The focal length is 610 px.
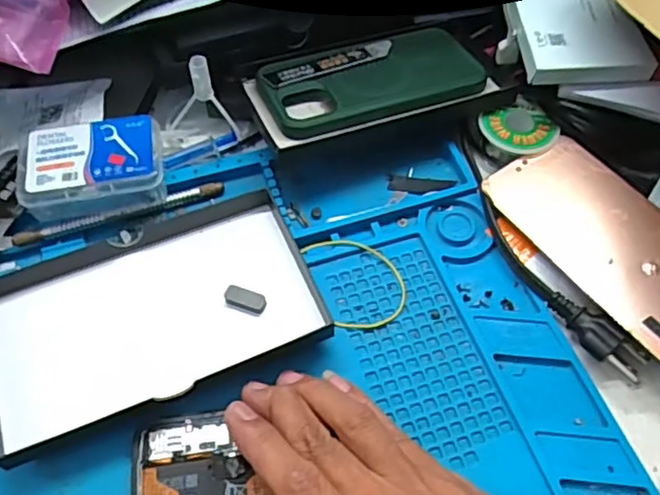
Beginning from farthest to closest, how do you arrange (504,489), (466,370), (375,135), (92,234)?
(375,135) > (92,234) > (466,370) > (504,489)

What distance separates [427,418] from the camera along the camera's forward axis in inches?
12.76

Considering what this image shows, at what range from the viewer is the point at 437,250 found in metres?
0.380

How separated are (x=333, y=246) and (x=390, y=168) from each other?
7.8cm

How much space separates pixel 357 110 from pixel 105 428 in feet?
0.782

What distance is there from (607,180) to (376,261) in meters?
0.155

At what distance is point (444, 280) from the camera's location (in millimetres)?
370

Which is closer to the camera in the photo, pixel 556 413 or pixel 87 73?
pixel 556 413

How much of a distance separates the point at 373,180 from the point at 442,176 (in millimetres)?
47

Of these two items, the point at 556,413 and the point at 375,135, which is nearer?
the point at 556,413

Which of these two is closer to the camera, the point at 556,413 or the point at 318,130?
the point at 556,413

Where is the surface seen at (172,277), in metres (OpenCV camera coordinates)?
(-0.092, 0.018, 0.359)

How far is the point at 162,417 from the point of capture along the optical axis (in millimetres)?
318

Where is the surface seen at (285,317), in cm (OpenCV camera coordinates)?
(-2.5, 3.9, 34.4)

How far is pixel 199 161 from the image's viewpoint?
16.08 inches

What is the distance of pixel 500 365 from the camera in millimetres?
340

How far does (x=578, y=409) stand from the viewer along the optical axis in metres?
0.327

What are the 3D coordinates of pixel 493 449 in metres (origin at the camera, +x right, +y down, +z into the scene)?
(0.085, 0.105, 0.316)

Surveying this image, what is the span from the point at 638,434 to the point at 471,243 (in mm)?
141

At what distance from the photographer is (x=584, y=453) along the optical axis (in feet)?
1.025

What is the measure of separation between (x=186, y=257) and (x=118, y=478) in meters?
0.126

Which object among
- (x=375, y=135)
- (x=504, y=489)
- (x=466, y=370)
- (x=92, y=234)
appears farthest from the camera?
(x=375, y=135)

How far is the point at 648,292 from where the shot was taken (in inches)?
13.36
